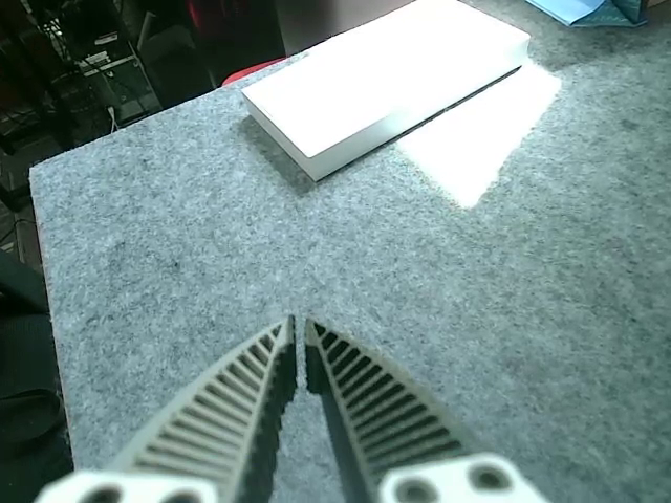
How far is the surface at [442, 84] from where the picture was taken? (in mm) Approx. 325 millimeters
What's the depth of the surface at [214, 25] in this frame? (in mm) Approx. 1000 millimeters
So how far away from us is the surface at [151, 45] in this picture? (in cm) Approx. 178.8 centimeters
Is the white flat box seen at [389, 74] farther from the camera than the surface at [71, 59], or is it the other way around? The surface at [71, 59]
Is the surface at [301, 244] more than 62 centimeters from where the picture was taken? No
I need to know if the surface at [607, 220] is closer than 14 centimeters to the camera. No
